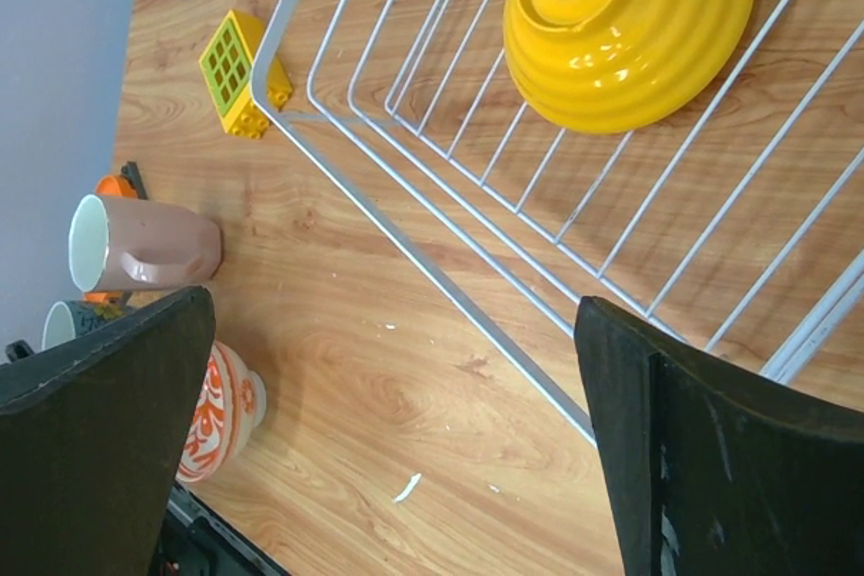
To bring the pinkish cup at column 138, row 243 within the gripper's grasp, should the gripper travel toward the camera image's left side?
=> yes
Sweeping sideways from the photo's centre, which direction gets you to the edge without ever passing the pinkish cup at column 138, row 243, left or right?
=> right
